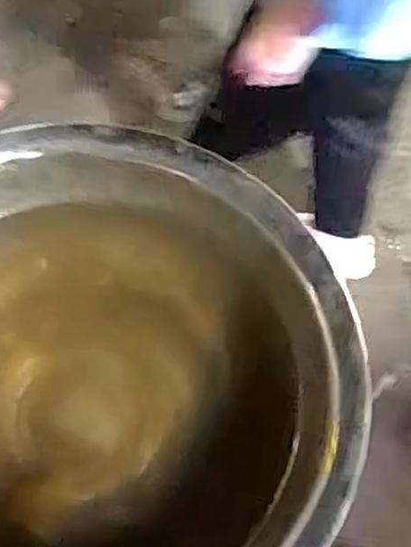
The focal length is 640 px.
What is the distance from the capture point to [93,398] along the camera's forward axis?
618 millimetres

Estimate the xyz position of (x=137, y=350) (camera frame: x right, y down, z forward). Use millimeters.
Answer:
(-68, 77, 628)

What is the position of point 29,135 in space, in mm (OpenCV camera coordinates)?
(-149, -111, 560)

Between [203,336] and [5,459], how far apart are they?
0.23m

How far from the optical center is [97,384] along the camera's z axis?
2.042 ft

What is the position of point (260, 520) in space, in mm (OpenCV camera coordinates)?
(53, 231, 576)

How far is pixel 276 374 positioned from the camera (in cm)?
61.3

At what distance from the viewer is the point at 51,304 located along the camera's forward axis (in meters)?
0.62

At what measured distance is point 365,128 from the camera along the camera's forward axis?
1.37m

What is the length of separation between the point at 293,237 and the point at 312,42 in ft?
1.52

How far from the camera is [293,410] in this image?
60.8 cm

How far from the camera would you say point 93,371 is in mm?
625

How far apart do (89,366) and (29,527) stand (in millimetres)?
170

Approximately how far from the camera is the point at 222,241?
0.60 m

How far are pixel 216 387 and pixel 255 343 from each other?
5.6 centimetres

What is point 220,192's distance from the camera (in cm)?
57.3

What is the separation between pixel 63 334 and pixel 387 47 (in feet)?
1.93
